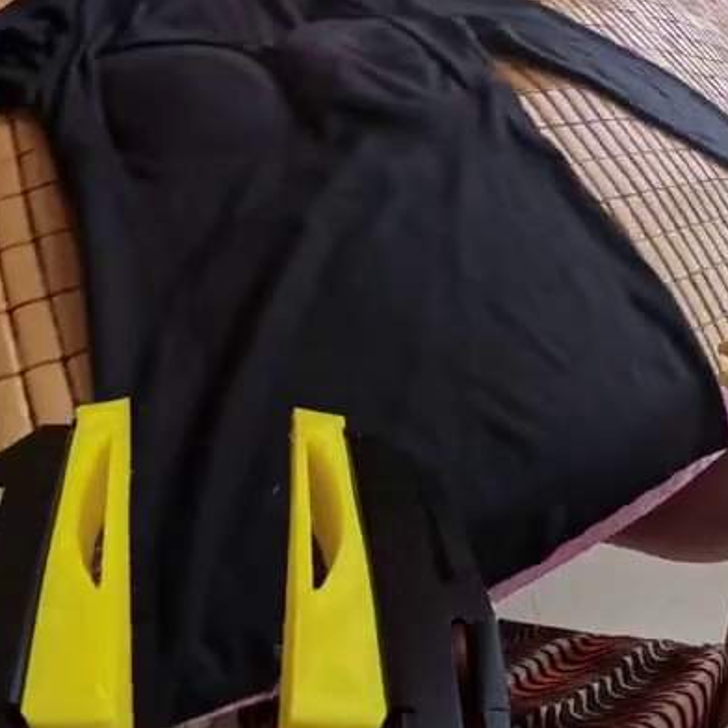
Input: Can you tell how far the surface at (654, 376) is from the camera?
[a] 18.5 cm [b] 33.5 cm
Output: b
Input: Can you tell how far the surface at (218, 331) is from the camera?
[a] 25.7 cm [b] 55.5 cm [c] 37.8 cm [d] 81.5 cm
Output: a
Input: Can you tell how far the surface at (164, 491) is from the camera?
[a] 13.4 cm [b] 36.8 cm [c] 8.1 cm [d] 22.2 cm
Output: d
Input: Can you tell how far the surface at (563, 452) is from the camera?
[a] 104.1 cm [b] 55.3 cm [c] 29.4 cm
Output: c
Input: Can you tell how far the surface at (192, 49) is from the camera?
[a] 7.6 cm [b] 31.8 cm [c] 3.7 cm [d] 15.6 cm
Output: b
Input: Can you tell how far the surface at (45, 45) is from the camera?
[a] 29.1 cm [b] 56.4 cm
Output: a
